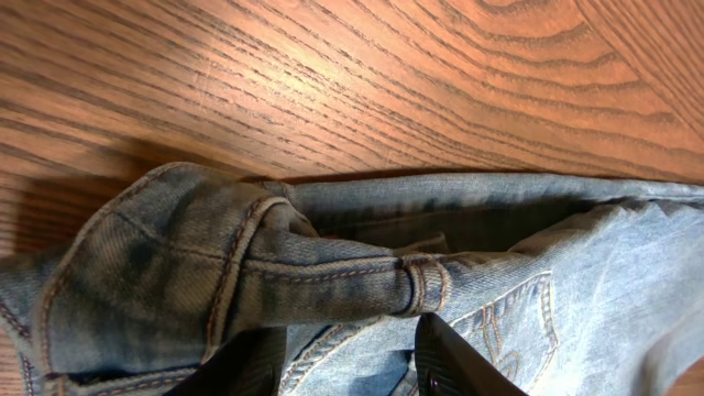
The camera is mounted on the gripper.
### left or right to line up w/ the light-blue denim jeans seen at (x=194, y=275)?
left

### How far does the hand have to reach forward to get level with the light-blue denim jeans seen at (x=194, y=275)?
approx. 0.010 metres

